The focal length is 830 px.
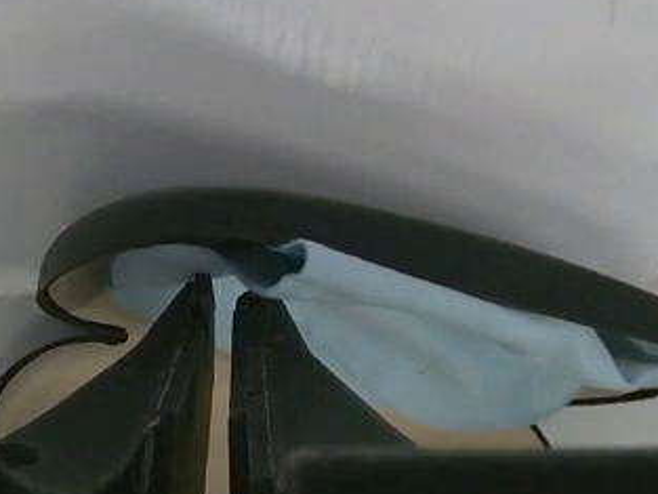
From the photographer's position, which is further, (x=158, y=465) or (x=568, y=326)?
(x=568, y=326)

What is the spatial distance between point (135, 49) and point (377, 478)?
12.0 cm

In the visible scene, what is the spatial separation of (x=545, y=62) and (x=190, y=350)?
0.368ft

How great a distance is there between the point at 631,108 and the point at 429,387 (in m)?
0.08

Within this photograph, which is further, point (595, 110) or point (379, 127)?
point (595, 110)

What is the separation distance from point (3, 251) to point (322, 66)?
0.07 metres

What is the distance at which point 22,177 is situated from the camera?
0.14 meters

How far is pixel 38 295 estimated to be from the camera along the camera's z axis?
0.14 metres

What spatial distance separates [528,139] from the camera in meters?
0.19

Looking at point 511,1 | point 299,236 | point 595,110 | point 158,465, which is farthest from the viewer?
point 595,110

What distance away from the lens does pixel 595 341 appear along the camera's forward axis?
16.5 centimetres

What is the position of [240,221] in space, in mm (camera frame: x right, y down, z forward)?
(-14, -4, 127)

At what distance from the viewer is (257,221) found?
12.7 cm

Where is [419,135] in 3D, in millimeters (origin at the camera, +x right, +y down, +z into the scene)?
(19, -24, 178)

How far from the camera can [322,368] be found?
10.3cm

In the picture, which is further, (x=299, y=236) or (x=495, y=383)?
(x=495, y=383)

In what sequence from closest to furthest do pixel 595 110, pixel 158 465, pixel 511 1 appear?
pixel 158 465, pixel 511 1, pixel 595 110

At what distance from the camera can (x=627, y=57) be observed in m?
0.20

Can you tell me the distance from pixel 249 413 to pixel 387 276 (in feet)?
0.17

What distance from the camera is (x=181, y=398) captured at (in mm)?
101

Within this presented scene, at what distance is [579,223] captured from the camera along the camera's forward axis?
21.7 cm

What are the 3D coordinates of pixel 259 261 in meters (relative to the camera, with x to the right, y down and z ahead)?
(-0.011, 0.002, 0.135)
